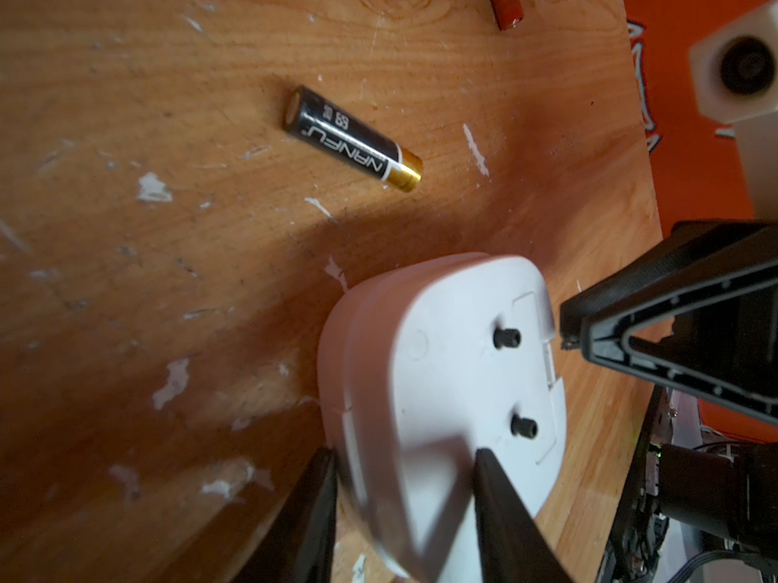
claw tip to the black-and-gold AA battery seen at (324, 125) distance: 9.7 centimetres.
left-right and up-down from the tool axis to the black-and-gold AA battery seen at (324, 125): Left by 2.7 centimetres, then up by 8.2 centimetres.
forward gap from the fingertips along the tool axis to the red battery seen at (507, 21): 17.0 centimetres.
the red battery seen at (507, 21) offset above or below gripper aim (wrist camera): Up by 12.6 centimetres.
